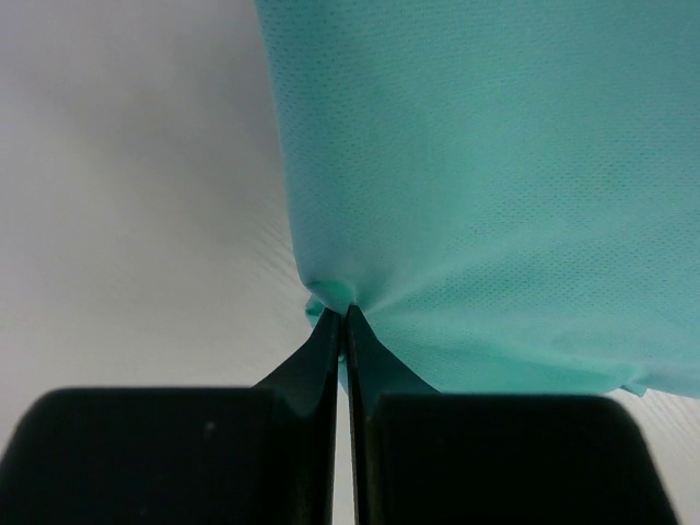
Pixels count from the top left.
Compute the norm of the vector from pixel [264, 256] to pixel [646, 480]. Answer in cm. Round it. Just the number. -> 18
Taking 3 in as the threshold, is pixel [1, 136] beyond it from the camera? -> yep
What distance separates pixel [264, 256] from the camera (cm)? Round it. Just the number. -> 19
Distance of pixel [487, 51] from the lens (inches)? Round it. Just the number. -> 5
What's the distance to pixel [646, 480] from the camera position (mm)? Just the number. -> 30
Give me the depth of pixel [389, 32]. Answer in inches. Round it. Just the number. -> 4
